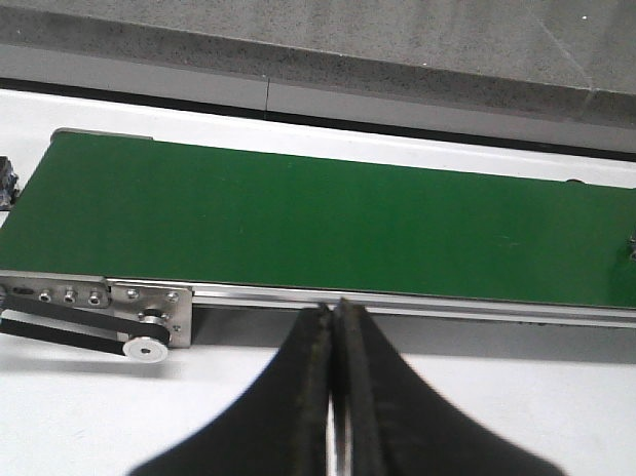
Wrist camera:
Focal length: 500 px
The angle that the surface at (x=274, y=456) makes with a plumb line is 46°.
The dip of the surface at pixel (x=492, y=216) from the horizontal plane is 0°.
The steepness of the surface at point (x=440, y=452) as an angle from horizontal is 44°.
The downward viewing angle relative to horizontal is 45°.
